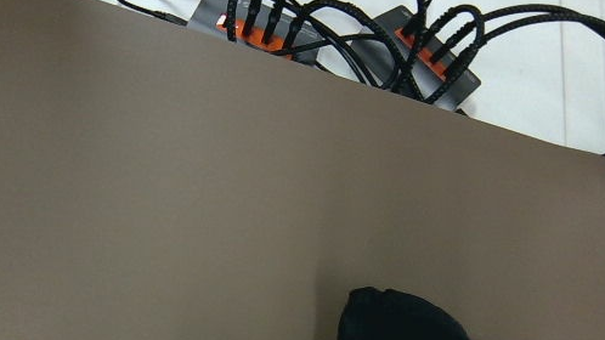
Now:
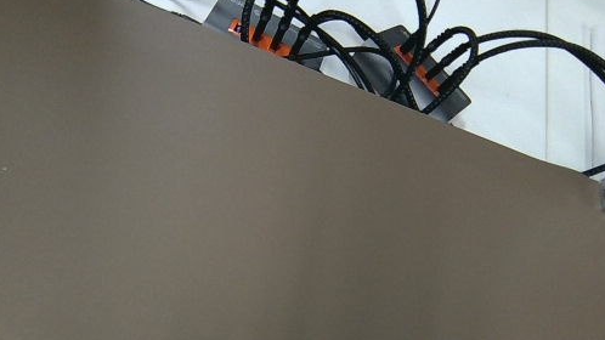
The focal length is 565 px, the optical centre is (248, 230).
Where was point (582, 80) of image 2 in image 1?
[601, 52]
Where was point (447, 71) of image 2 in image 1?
[454, 52]
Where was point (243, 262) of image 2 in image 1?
[239, 281]
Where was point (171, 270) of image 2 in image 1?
[163, 295]
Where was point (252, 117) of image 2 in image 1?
[242, 122]
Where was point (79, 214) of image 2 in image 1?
[61, 242]
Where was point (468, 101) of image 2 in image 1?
[478, 82]
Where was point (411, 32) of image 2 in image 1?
[412, 12]
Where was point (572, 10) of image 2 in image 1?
out of view
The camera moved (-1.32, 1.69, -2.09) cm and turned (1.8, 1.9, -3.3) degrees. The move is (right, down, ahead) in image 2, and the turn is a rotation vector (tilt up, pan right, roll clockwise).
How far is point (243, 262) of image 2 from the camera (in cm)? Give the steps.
Same point in image 1: (239, 281)
Lens distortion: small
With the camera's turn undone = (239, 281) rotated by (-1.8, -1.9, 3.3) degrees = (217, 298)
Disparity in y = 298 − 262 = 36 px
Pixels from centre = 298 − 230 = 68 px
Depth = (focal length × move down − pixels from centre × move ahead) / disparity = (565 × 1.69 − 68 × (-2.09)) / 36 = (954.85 − (-142.12)) / 36 = 1096.97 / 36 = 30.5 cm
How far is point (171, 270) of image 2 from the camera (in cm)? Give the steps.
Same point in image 1: (163, 295)
Lens distortion: small
With the camera's turn undone = (163, 295) rotated by (-1.8, -1.9, 3.3) degrees = (139, 308)
Disparity in y = 308 − 270 = 38 px
Pixels from centre = 308 − 230 = 78 px
Depth = (focal length × move down − pixels from centre × move ahead) / disparity = (565 × 1.69 − 78 × (-2.09)) / 38 = (954.85 − (-163.02)) / 38 = 1117.87 / 38 = 29.4 cm
